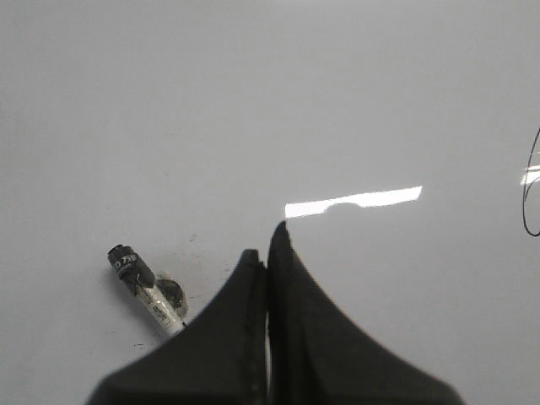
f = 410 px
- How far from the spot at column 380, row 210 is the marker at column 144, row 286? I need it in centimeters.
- Approx. 20.6 centimeters
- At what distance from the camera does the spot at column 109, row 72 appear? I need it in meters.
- Approx. 0.373 meters
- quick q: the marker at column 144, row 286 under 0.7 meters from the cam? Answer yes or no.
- Yes
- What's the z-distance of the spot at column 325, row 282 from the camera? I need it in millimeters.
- Approx. 355 millimeters
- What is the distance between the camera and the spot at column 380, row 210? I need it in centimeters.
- Approx. 36.4 centimeters
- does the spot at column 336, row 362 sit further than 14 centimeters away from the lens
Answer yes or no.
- No
